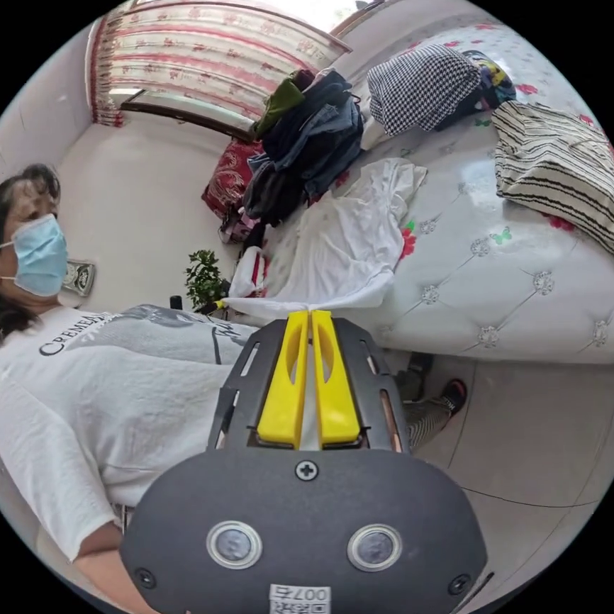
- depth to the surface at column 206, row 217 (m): 1.77
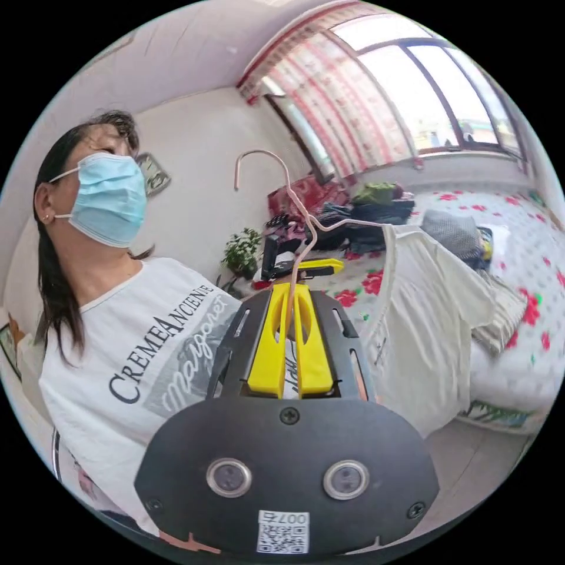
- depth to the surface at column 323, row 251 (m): 1.28
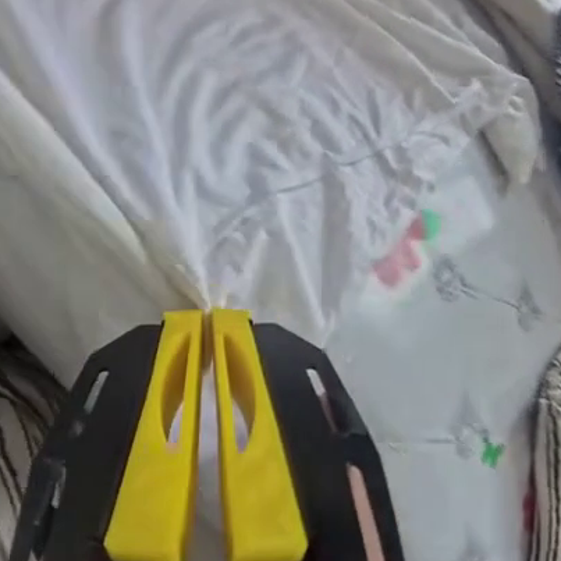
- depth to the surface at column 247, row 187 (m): 0.23
